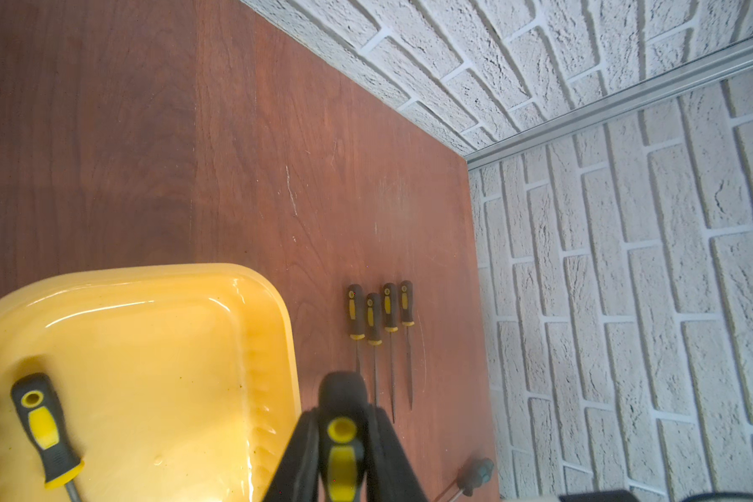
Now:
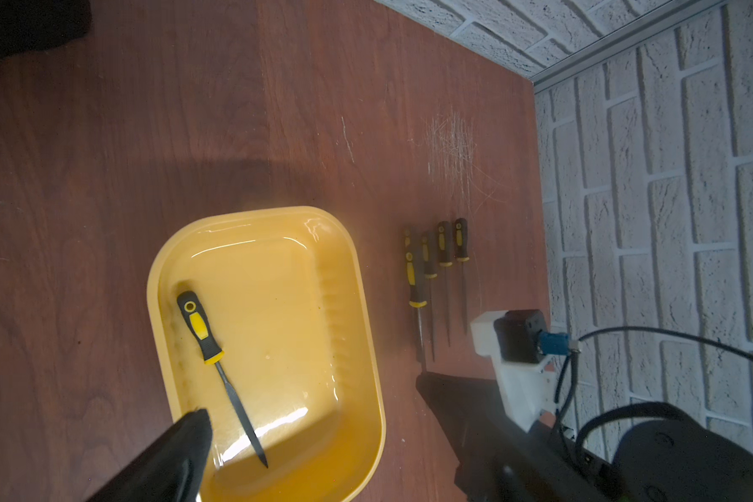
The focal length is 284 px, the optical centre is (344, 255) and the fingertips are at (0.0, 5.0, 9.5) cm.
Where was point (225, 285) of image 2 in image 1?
[103, 362]
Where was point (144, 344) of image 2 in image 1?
out of view
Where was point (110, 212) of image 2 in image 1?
out of view
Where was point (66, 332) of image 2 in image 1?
out of view
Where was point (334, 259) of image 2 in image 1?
[264, 327]
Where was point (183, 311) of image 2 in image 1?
[19, 407]
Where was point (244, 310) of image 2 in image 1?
[129, 397]
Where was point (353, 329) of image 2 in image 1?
[280, 418]
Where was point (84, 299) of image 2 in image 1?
out of view
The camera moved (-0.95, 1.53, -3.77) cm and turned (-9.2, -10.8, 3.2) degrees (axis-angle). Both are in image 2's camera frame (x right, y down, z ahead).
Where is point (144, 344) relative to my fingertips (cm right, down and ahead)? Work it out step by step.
Match in image 1: out of view, so can't triangulate
Depth by eye ≈ 23.4 cm
Right of the camera ≈ -16.5 cm
Down from the camera ≈ 6.9 cm
Offset = (right, down, depth) - fingertips = (-16.5, 6.9, 23.4) - (0.0, 5.0, 9.5) = (-16.5, 1.9, 13.9) cm
Between the fingers? no
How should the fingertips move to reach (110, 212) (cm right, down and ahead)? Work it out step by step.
Match in image 1: out of view, so can't triangulate
Depth by eye ≈ 22.7 cm
Right of the camera ≈ -18.8 cm
Down from the camera ≈ -3.3 cm
Offset = (right, down, depth) - fingertips = (-18.8, -3.3, 22.7) - (0.0, 5.0, 9.5) = (-18.8, -8.3, 13.2) cm
Between the fingers? no
